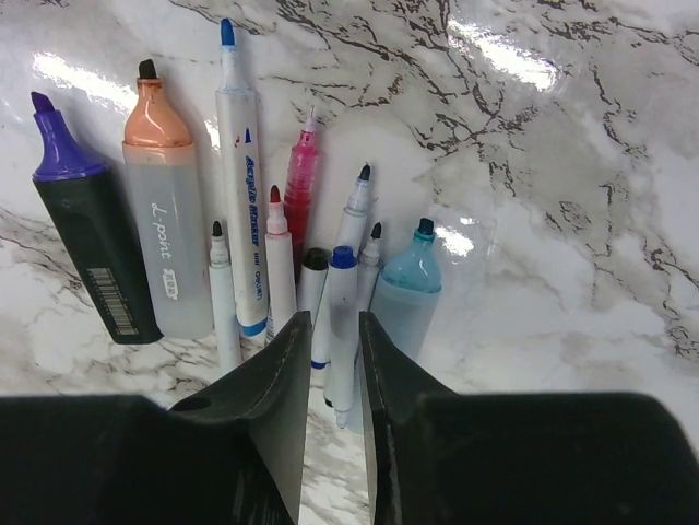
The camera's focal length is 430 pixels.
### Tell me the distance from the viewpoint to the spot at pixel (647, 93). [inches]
5.1 in

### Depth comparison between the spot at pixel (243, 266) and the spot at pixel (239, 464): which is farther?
the spot at pixel (243, 266)

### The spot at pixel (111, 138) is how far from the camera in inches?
6.0 in

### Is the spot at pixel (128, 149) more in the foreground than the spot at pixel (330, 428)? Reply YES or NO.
YES

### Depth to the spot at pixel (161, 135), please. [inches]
5.4 in

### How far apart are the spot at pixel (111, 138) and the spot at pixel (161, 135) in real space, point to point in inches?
1.1 in

